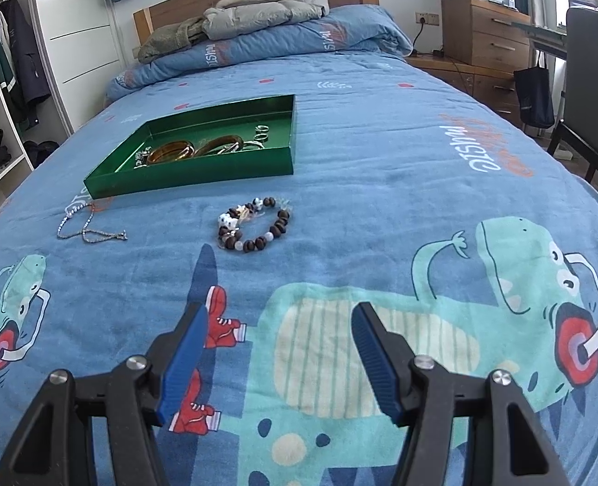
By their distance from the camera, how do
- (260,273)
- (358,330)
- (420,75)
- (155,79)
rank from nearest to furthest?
(358,330)
(260,273)
(420,75)
(155,79)

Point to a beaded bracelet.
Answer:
[254,225]

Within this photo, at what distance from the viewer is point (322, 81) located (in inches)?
25.72

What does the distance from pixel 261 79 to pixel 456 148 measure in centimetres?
65.2

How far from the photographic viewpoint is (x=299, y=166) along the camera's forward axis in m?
0.323

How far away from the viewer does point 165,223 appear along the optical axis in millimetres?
271

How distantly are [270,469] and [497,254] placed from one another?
8.86 inches

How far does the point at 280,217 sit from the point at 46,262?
12.12 inches

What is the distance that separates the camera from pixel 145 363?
66mm

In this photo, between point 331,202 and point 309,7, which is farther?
point 309,7

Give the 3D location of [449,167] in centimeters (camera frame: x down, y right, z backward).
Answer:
(-8.7, 17.8, -29.2)

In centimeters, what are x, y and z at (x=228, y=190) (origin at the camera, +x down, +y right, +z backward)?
(-5.7, -7.6, -29.7)

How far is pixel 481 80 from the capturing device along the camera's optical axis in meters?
1.202

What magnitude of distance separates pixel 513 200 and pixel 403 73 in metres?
0.671

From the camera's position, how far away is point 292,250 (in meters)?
0.229

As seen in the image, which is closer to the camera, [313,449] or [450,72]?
[313,449]

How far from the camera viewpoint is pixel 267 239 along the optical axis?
23.4cm

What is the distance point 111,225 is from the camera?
28.4cm
